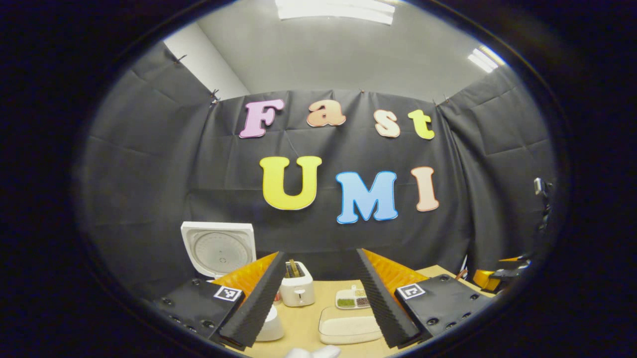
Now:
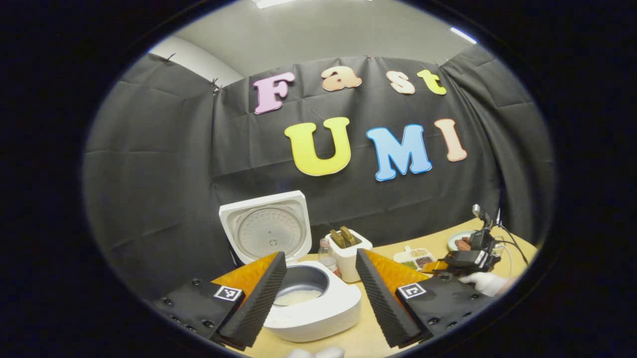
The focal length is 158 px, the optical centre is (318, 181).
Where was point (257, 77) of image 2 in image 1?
[251, 99]
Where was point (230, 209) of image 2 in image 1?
[190, 226]
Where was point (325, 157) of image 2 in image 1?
[292, 194]
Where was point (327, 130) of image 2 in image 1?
[298, 167]
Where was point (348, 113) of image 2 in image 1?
[323, 153]
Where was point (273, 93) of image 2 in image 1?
[260, 119]
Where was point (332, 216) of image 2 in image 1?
[287, 247]
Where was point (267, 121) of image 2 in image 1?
[248, 147]
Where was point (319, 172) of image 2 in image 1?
[283, 207]
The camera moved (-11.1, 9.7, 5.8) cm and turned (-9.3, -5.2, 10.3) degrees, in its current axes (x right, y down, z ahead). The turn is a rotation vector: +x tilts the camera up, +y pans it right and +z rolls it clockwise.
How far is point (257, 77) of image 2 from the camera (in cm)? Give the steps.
Same point in image 1: (251, 99)
Lens distortion: too large to triangulate
Depth by eye ≈ 92.7 cm
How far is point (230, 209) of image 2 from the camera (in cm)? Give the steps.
Same point in image 1: (190, 226)
Lens distortion: too large to triangulate
Depth by eye ≈ 37.2 cm
